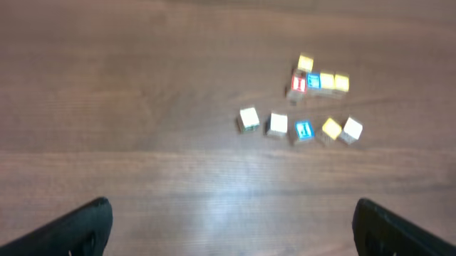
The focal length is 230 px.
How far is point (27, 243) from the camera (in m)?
0.060
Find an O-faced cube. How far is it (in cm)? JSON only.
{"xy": [247, 118], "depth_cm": 40.7}
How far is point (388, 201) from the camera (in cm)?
41.6
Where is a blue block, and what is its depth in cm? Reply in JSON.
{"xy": [304, 131], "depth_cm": 41.4}
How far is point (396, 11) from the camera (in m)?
0.624
